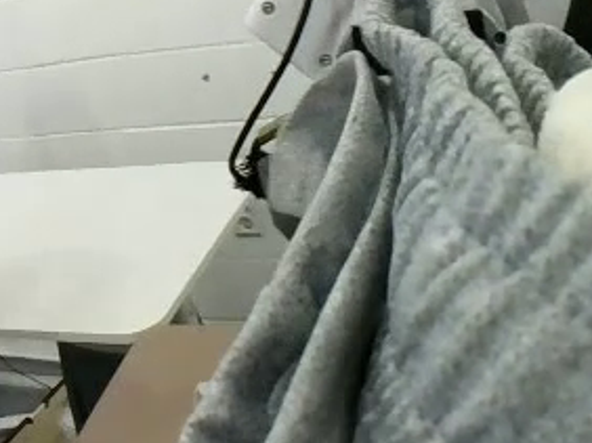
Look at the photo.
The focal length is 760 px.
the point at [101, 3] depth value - 175 centimeters
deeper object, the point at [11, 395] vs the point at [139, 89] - the point at [11, 395]
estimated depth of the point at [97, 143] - 189 centimeters
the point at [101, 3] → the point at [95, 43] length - 10 centimeters
